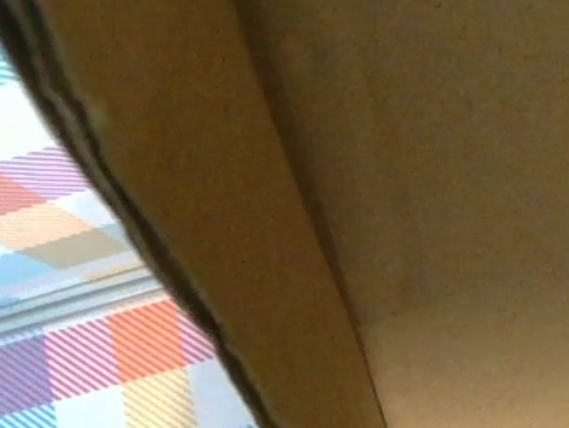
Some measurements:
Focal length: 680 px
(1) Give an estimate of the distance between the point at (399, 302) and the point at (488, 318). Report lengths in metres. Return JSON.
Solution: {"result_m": 0.019}
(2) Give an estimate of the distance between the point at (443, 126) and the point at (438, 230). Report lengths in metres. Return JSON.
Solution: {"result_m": 0.019}
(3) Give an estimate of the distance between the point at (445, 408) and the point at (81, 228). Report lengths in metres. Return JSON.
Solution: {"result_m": 0.610}
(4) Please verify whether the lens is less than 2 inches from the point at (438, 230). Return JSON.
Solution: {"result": false}
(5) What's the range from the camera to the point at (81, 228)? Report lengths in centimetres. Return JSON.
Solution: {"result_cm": 69.8}
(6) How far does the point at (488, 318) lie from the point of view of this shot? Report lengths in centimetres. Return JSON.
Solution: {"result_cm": 12.1}
